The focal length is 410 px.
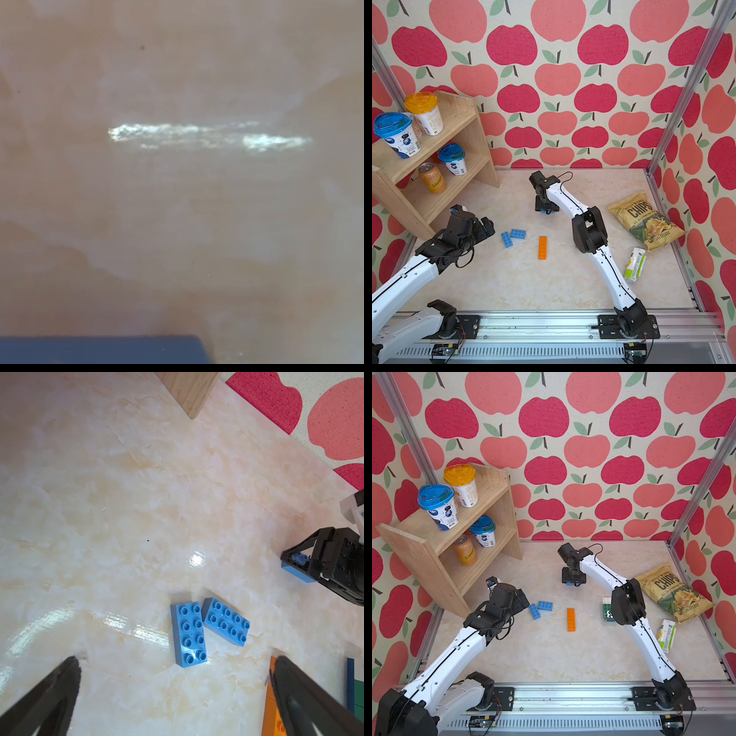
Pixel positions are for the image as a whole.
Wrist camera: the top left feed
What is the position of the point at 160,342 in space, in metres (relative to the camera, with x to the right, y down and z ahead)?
(-0.006, 0.034, 0.096)

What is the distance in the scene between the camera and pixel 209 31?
0.293 feet

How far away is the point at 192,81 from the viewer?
0.296 ft

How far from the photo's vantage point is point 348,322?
11.1 centimetres

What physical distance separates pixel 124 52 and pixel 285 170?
42mm

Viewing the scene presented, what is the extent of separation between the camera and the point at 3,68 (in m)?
0.078

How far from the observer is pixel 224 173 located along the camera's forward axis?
0.096m

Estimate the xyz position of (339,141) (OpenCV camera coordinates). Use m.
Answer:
(0.031, -0.008, 0.102)

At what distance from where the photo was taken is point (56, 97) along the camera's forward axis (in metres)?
0.082

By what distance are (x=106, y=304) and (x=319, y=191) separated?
0.169 feet

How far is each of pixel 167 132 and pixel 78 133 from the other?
0.75 inches

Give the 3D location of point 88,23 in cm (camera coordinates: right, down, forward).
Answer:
(-1.9, -3.0, 8.2)

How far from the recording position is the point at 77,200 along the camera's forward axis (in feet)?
0.287

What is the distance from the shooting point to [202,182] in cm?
9.5

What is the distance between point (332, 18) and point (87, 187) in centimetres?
5.9

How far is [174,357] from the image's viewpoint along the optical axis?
0.092 metres

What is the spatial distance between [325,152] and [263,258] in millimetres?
25

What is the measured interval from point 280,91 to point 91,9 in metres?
0.042
